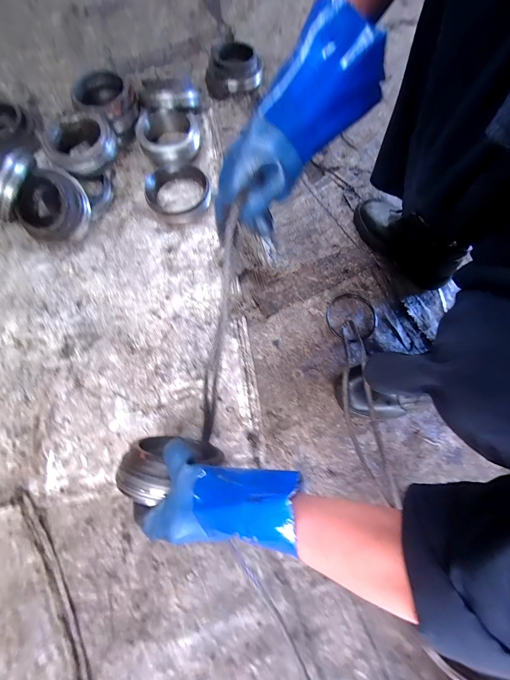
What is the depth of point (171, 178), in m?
0.605
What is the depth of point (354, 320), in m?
0.560
